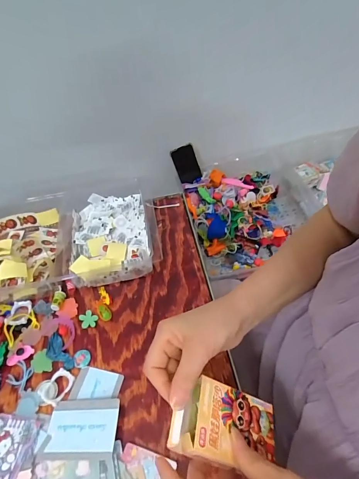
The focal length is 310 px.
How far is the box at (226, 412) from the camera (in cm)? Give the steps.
Edges: (170, 422), (274, 422)
Real size ≈ 10.0 cm
Apparent size = 274 − 170 = 104 px
Distance from the camera = focal length × real size ÷ apparent size = 310 × 10.0 ÷ 104 = 29.8 cm
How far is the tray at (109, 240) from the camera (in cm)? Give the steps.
Edges: (115, 181), (115, 282)
Real size ≈ 18.4 cm
Apparent size = 282 − 181 = 101 px
Distance from the camera = focal length × real size ÷ apparent size = 310 × 18.4 ÷ 101 = 56.5 cm
